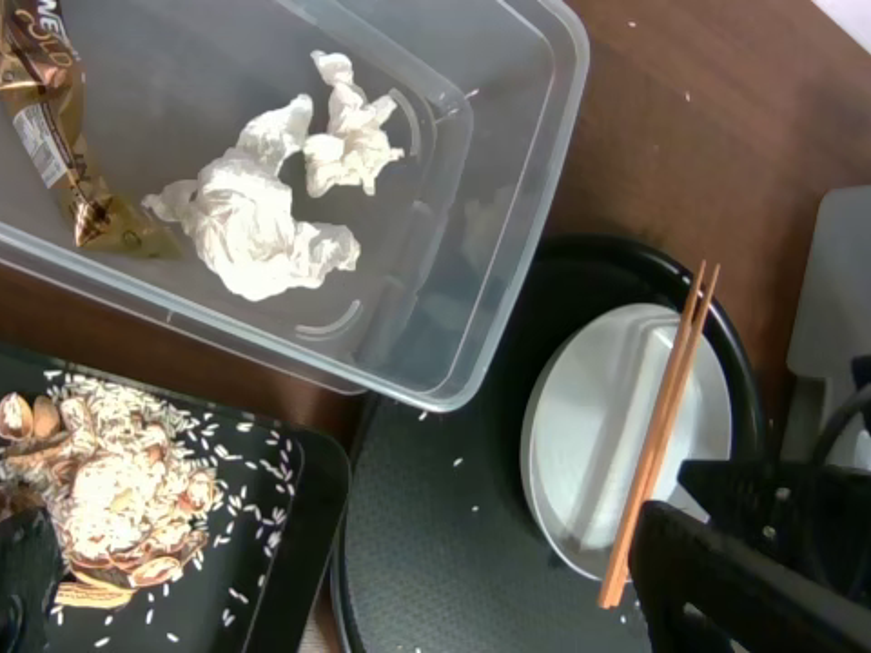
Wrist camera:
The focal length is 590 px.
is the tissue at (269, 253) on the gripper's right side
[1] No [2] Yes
[1]
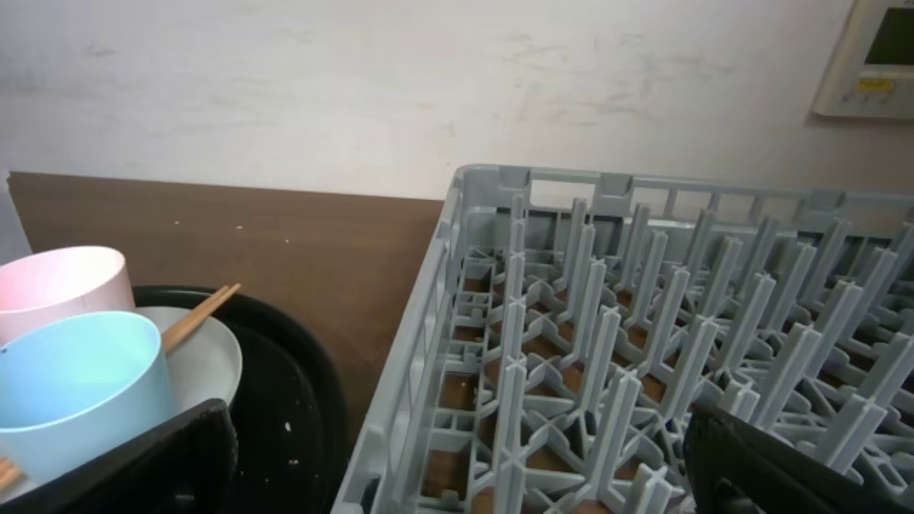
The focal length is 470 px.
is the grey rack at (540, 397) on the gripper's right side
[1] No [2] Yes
[2]
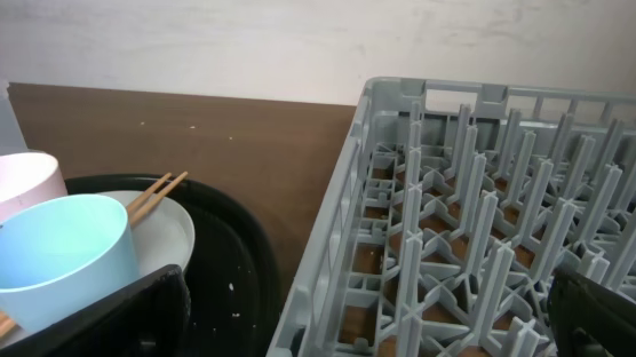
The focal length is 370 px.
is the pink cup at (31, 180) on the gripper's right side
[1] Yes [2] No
[2]
